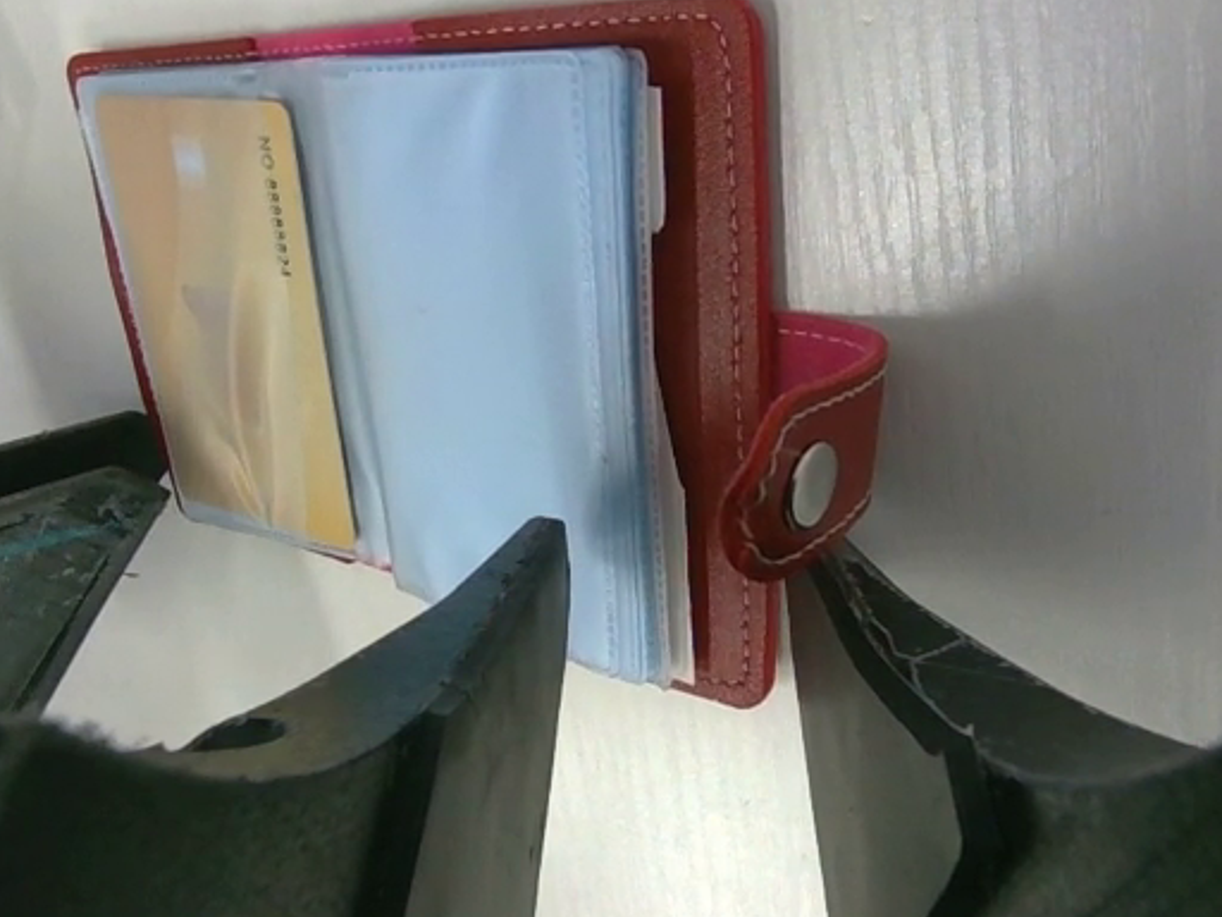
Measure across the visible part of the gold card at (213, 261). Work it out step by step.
Real size ≈ 8.6 cm
Opposite edges: (188, 97), (255, 524)
Size in pixels = √((255 - 188)² + (524 - 97)²) = 432 px
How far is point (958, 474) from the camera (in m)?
0.14
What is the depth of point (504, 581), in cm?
11.3
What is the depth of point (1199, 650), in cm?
12.5
